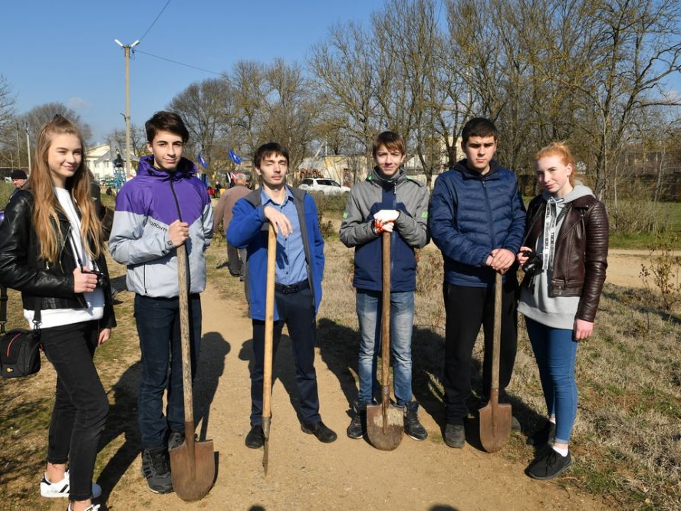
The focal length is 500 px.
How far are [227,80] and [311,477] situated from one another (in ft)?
162

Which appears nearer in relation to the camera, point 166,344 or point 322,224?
point 166,344

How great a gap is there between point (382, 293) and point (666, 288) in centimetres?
547

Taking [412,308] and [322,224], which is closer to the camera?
[412,308]

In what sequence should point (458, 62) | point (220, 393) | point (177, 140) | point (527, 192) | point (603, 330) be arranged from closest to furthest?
1. point (177, 140)
2. point (220, 393)
3. point (603, 330)
4. point (458, 62)
5. point (527, 192)

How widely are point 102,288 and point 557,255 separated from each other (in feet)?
8.42

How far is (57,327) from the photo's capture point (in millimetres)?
2383

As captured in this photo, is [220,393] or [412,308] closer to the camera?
[412,308]

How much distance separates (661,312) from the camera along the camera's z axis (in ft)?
22.9

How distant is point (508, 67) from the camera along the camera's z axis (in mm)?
19862

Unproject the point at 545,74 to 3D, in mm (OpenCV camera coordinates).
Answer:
(5624, -4980, 13959)

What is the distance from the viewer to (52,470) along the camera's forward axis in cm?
275

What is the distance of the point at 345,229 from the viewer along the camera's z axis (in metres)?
3.46

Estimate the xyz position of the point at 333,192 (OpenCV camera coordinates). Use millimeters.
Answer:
(-397, -3318, 26671)

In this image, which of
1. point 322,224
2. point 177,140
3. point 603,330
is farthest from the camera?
point 322,224

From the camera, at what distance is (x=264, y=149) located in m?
3.22

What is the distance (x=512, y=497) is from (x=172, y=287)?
2.29 m

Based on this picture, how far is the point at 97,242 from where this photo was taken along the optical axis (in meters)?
2.63

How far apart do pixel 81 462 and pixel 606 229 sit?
3082mm

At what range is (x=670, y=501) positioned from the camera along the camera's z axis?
2.81 m

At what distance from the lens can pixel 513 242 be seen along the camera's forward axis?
10.8ft

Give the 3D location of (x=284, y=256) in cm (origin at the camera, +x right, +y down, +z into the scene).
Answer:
(-37, 1, 328)

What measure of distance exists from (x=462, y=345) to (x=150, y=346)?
199 cm
